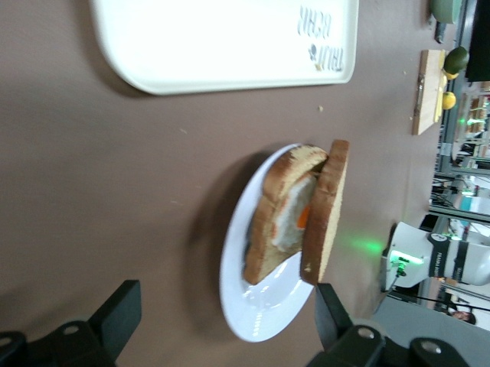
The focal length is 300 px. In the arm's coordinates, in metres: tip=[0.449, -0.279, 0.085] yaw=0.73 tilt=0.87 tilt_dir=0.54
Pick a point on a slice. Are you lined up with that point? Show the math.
Slice: at (322, 222)
Going straight down, the gripper lands at: (140, 252)
Error right in the image ≈ 0.116 m
Error up in the image ≈ 0.011 m
Image right, in the arm's axes = (cos(yaw), sin(yaw)) = (cos(0.73), sin(0.73)) = (0.745, 0.667)
Image up, in the arm's axes = (-sin(yaw), cos(yaw)) = (-0.667, 0.745)
Move = error right * image right + error up * image up = 0.116 * (0.745, 0.667) + 0.011 * (-0.667, 0.745) = (0.079, 0.086) m
Target = tip + move = (0.449, -0.279) + (0.079, 0.086) = (0.528, -0.193) m
Length of the move = sqrt(0.079^2 + 0.086^2) = 0.117 m
Lined up (within 0.02 m)? 0.117 >= 0.02, so no
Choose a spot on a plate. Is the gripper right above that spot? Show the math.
Plate: at (257, 311)
Going straight down, the gripper lands at: (140, 252)
Error right in the image ≈ 0.116 m
Error up in the image ≈ -0.108 m
Image right, in the arm's axes = (cos(yaw), sin(yaw)) = (cos(0.73), sin(0.73)) = (0.745, 0.667)
Image up, in the arm's axes = (-sin(yaw), cos(yaw)) = (-0.667, 0.745)
Move = error right * image right + error up * image up = 0.116 * (0.745, 0.667) + (-0.108) * (-0.667, 0.745) = (0.158, -0.003) m
Target = tip + move = (0.449, -0.279) + (0.158, -0.003) = (0.607, -0.282) m
Length of the move = sqrt(0.158^2 + (-0.003)^2) = 0.158 m
Lined up (within 0.02 m)? 0.158 >= 0.02, so no
